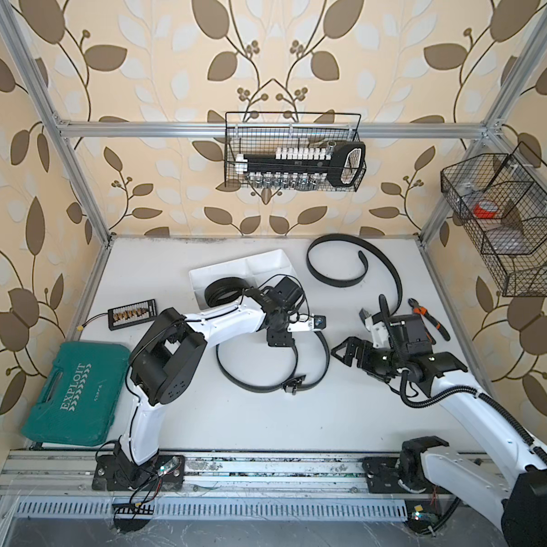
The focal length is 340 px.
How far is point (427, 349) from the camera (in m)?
0.66
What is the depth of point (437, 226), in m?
1.20
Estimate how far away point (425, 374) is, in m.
0.60
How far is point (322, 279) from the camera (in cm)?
109.2
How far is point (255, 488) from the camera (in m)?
0.75
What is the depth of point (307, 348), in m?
0.97
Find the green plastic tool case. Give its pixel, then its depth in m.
(82, 411), 0.803 m
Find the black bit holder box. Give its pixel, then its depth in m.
(144, 312), 1.015 m
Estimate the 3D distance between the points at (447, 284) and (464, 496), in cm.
76.8
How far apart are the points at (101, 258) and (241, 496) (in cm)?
90.4
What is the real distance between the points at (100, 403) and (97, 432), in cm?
6.4
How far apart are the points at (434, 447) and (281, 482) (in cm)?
32.9
